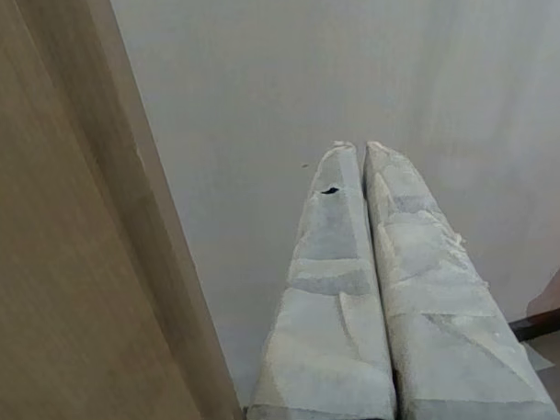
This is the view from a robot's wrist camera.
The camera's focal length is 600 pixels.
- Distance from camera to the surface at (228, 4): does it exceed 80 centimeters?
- no
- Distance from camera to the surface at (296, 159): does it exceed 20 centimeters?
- yes
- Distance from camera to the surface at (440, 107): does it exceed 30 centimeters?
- yes
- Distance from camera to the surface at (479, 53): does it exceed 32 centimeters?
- yes
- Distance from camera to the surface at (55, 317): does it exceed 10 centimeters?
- yes
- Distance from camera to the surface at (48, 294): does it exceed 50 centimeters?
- no
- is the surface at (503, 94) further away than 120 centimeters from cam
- no
